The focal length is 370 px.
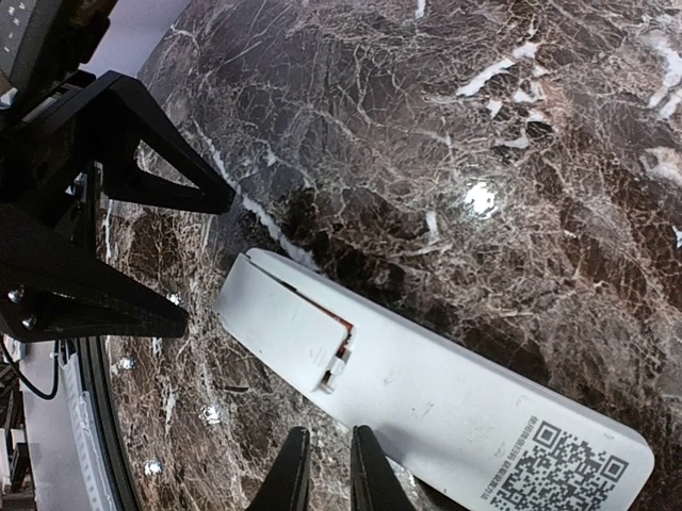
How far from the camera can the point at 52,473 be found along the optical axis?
0.334 metres

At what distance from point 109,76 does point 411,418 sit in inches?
7.03

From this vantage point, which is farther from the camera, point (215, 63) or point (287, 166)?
point (215, 63)

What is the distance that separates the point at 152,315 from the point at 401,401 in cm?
8.2

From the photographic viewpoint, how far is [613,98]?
8.8cm

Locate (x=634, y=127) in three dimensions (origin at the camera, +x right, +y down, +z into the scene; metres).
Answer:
(0.096, -0.041, 0.083)

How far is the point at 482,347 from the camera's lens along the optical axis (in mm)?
101

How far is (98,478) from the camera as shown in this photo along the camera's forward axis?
0.759ft

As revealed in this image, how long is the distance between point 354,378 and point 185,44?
36.7 cm

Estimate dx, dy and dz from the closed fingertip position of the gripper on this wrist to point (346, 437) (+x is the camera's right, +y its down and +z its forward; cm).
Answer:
(0.5, 1.0, 2.2)

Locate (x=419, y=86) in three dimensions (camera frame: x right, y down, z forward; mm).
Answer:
(36, -69, 135)

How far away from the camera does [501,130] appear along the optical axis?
0.111 meters

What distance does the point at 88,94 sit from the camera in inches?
4.68

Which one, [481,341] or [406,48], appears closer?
[481,341]

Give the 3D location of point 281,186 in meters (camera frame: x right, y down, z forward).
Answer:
(-0.023, -0.033, 0.169)

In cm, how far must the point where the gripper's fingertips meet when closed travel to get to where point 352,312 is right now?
3.8

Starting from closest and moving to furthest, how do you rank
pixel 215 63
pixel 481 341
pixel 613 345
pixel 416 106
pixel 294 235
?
pixel 613 345 < pixel 481 341 < pixel 416 106 < pixel 294 235 < pixel 215 63

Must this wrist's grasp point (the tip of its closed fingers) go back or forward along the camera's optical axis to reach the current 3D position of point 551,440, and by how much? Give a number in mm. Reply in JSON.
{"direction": "back", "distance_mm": 27}

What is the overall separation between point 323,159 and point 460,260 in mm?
77

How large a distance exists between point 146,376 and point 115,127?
0.156m

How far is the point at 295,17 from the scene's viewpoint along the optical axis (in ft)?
0.662

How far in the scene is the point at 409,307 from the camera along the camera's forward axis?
119 millimetres

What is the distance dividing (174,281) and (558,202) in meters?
0.202

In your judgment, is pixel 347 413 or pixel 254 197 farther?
pixel 254 197

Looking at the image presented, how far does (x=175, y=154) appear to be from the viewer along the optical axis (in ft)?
0.481

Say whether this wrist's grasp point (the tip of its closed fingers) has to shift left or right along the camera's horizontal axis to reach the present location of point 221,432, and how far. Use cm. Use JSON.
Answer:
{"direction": "left", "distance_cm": 5.4}

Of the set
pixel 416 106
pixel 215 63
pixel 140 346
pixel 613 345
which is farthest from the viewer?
pixel 215 63
